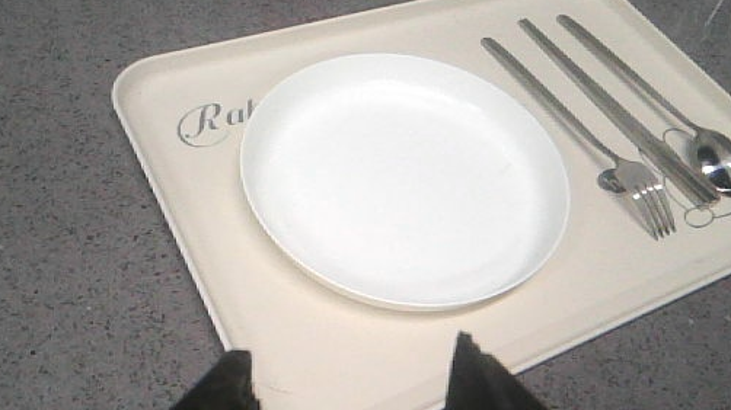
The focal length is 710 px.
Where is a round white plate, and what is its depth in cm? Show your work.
Location: (407, 182)
Opposite edges: (244, 142), (566, 222)
Size in the image = √((566 - 244)² + (222 - 142)²) = 332 px
Actual size ≈ 18.1 cm
Distance = focal length · actual size / size in the image = 710 · 18.1 / 332 = 38.7 cm
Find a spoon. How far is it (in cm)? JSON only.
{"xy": [714, 154], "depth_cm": 44.9}
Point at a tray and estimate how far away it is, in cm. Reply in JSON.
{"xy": [351, 371], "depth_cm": 33.6}
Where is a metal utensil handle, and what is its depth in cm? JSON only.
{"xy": [490, 44], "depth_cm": 49.0}
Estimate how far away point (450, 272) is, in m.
0.373
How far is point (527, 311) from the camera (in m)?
0.369
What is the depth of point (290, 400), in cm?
32.3
